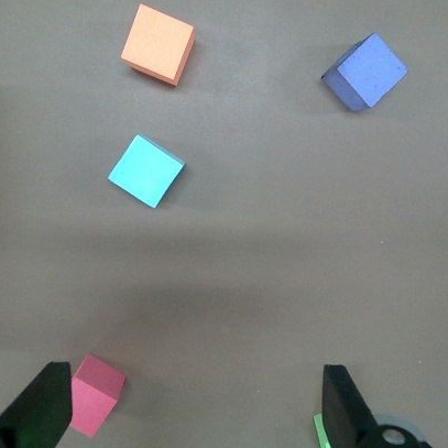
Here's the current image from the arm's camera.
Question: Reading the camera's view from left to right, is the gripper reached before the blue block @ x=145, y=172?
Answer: No

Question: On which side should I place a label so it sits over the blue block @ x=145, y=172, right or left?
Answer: Left

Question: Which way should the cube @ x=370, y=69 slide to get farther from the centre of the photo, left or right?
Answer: Right

